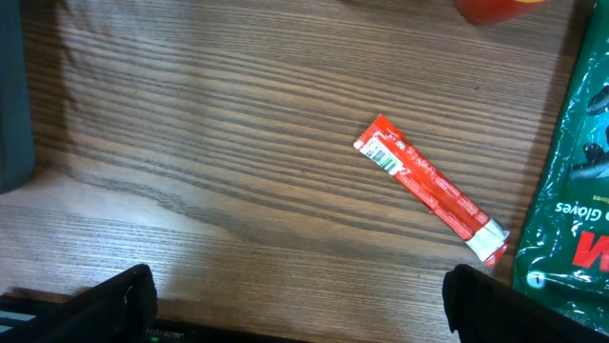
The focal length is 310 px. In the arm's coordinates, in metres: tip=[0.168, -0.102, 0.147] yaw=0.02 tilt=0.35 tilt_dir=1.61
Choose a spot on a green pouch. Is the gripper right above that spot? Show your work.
Green pouch: at (561, 262)
Going straight down, the gripper lands at: (305, 193)
Error right in the image ≈ 0.208 m
Error up in the image ≈ -0.052 m
Image right, in the arm's axes = (cos(yaw), sin(yaw)) = (cos(0.02), sin(0.02)) = (1.000, 0.020)
Image up, in the arm's axes = (-sin(yaw), cos(yaw)) = (-0.020, 1.000)
Move = error right * image right + error up * image up = 0.208 * (1.000, 0.020) + (-0.052) * (-0.020, 1.000) = (0.209, -0.048) m
Target = tip + move = (0.168, -0.102) + (0.209, -0.048) = (0.377, -0.150) m
Distance to move = sqrt(0.209^2 + (-0.048)^2) = 0.214 m
Lined up (within 0.02 m)? 0.214 >= 0.02, so no
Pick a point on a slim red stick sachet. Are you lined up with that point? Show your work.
Slim red stick sachet: at (383, 144)
Going straight down, the gripper lands at: (305, 193)
Error right in the image ≈ 0.062 m
Error up in the image ≈ 0.041 m
Image right, in the arm's axes = (cos(yaw), sin(yaw)) = (cos(0.02), sin(0.02)) = (1.000, 0.020)
Image up, in the arm's axes = (-sin(yaw), cos(yaw)) = (-0.020, 1.000)
Move = error right * image right + error up * image up = 0.062 * (1.000, 0.020) + 0.041 * (-0.020, 1.000) = (0.061, 0.042) m
Target = tip + move = (0.168, -0.102) + (0.061, 0.042) = (0.229, -0.060) m
Distance to move = sqrt(0.061^2 + 0.042^2) = 0.074 m
Lined up (within 0.02 m)? 0.074 >= 0.02, so no
